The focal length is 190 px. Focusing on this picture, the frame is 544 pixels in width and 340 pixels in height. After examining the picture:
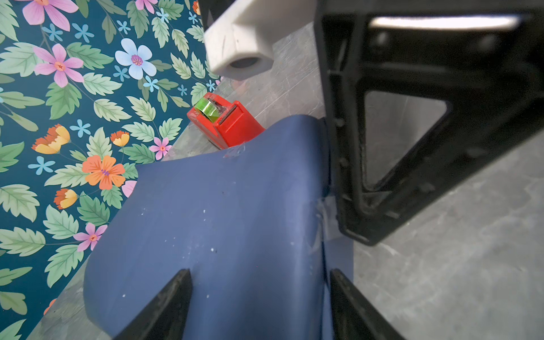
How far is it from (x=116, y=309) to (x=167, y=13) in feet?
2.205

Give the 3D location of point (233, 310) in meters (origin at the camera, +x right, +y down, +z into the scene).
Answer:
(-0.011, 0.051, 0.075)

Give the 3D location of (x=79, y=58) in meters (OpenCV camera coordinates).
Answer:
(-0.393, -0.230, 0.411)

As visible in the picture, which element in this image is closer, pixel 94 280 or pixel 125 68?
pixel 94 280

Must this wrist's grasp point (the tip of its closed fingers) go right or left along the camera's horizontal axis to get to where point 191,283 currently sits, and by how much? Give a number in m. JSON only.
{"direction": "left", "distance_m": 0.034}

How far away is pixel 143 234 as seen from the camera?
158 millimetres

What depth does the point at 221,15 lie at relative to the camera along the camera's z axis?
96mm

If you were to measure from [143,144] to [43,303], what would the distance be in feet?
1.181

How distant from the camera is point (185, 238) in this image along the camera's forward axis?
123 millimetres

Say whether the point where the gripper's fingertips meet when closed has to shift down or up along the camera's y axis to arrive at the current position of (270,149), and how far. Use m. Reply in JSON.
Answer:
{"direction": "up", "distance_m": 0.064}

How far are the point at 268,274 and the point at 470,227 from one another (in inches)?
4.95

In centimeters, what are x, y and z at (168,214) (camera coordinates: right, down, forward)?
(-7.5, 3.2, 15.3)

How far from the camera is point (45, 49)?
0.375 m

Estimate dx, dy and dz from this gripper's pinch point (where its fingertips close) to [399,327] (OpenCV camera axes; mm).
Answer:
(76, 29, 9)

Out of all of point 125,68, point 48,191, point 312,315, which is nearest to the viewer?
point 312,315

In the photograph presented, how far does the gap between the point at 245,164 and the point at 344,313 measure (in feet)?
0.303

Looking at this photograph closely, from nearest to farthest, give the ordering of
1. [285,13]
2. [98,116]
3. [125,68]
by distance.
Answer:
[285,13] → [98,116] → [125,68]

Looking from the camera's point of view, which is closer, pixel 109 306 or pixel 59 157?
pixel 109 306

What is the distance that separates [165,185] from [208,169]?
5.7 centimetres

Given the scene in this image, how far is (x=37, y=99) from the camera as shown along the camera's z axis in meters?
0.369

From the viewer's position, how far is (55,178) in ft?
1.273

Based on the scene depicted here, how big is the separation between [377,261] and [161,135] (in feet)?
1.824

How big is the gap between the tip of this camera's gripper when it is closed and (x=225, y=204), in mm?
46

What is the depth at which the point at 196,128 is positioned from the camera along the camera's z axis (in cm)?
48.0

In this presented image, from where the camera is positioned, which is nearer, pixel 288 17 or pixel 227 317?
pixel 227 317

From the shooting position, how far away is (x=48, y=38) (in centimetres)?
37.8

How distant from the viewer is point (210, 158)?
6.52 inches
